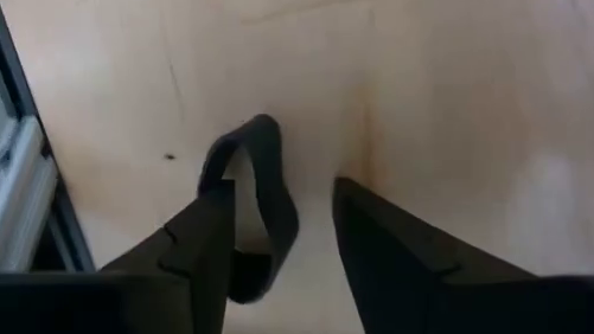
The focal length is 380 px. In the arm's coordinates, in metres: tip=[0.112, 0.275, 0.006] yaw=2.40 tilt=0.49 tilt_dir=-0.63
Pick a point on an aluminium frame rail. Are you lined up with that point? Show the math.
Aluminium frame rail: at (6, 198)
Where the gripper would land: (286, 189)
Offset right in the image ≈ -0.104 m
Offset up in the image ≈ -0.022 m
Image right, in the arm's axes = (cos(yaw), sin(yaw)) = (cos(2.40), sin(2.40)) = (-0.737, 0.675)
Image up, in the arm's axes = (-sin(yaw), cos(yaw)) = (-0.675, -0.737)
Move = offset right · image right + offset up · image up = -0.104 · (-0.737, 0.675) + (-0.022) · (-0.675, -0.737) = (0.091, -0.054) m
Target = tip + move = (0.112, 0.275) + (0.091, -0.054) = (0.203, 0.221) m
Length of the move = √(0.091² + (-0.054)²) = 0.106 m
Lined up (within 0.02 m)? 0.106 ≥ 0.02, so no
